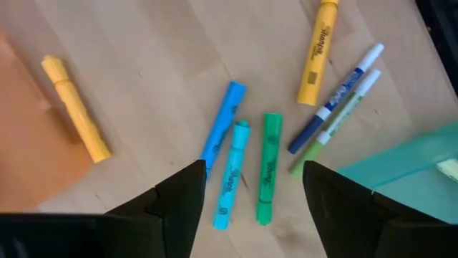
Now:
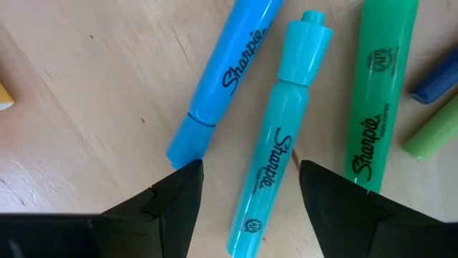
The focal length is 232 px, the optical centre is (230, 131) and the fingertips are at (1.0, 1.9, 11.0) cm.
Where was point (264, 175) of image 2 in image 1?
[226, 186]
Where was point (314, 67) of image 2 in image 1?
[245, 142]
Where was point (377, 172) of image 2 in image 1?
[272, 184]
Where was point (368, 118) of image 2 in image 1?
[269, 162]
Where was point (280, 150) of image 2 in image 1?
[233, 175]
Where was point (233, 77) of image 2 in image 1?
[216, 148]
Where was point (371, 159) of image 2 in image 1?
[270, 178]
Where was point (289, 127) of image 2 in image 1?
[236, 165]
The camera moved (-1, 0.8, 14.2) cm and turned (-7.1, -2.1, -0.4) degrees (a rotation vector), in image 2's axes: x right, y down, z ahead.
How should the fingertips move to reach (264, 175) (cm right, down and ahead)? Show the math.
Same point in image 1: (226, 186)
Lens distortion: small
Without the rotation = (226, 186) rotated by (7.1, 2.1, 0.4) degrees = (234, 156)
Disparity in x = 234 - 264 = -30 px
Pixels from centre = 234 - 230 = 4 px
Depth = (focal length * move right - pixels from centre * move ahead) / disparity = (232 * (-1) - 4 * 14.2) / (-30) = (-232 - 56.8) / (-30) = -288.8 / (-30) = 9.6 cm
Right of the camera = (x - centre x) * depth / focal length = (264 - 230) * 9.6 / 232 = 1.4 cm
Down from the camera = (y - centre y) * depth / focal length = (175 - 131) * 9.6 / 232 = 1.8 cm
Offset = (right, down, depth) - fingertips = (1.4, 1.8, 9.6) - (1.0, 1.9, 11.0) = (0.4, -0.1, -1.4) cm
Between the fingers? yes
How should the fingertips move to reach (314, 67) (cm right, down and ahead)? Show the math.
Same point in image 1: (245, 142)
Lens distortion: small
Without the rotation = (245, 142) rotated by (7.1, 2.1, 0.4) degrees = (254, 113)
Disparity in x = 254 - 314 = -60 px
Pixels from centre = 254 - 230 = 24 px
Depth = (focal length * move right - pixels from centre * move ahead) / disparity = (232 * (-1) - 24 * 14.2) / (-60) = (-232 - 340.8) / (-60) = -572.8 / (-60) = 9.5 cm
Right of the camera = (x - centre x) * depth / focal length = (314 - 230) * 9.5 / 232 = 3.4 cm
Down from the camera = (y - centre y) * depth / focal length = (67 - 131) * 9.5 / 232 = -2.6 cm
Offset = (right, down, depth) - fingertips = (3.4, -2.6, 9.5) - (1.0, 1.9, 11.0) = (2.4, -4.5, -1.5) cm
Between the fingers? no
